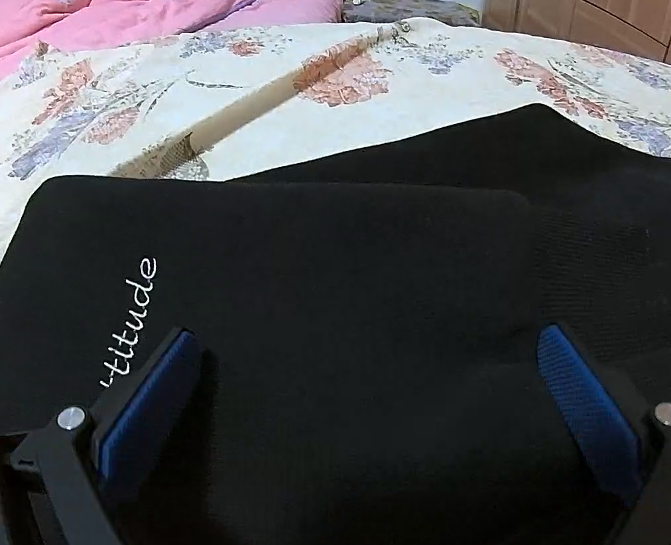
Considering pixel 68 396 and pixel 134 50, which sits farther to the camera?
pixel 134 50

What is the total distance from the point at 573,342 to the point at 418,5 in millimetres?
1627

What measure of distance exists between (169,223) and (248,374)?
6.5 centimetres

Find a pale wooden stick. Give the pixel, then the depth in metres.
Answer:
(266,99), 0.276 metres

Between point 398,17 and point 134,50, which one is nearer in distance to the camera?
point 134,50

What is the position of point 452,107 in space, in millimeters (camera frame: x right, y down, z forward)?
(85, -119, 271)

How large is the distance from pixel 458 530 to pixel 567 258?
0.095 metres

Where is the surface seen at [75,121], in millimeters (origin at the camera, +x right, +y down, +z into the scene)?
(-245, -129, 302)

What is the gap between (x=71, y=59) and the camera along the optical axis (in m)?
0.418

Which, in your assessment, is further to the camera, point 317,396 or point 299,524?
point 317,396

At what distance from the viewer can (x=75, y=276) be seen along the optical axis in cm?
13.3

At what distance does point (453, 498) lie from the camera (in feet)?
0.299

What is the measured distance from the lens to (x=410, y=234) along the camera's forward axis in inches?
5.23

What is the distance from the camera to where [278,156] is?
23.5 cm

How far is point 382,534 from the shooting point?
3.54 inches

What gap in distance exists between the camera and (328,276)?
130mm

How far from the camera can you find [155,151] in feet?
0.775

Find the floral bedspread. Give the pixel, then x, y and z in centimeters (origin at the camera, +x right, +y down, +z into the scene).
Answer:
[107, 99], at (-22.1, -15.4, 31.8)

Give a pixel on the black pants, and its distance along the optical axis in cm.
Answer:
[372,285], 12.7 cm

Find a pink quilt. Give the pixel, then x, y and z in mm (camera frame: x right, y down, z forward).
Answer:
(60, 13), at (-900, -762, 873)

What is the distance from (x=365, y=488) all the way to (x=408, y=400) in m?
0.028
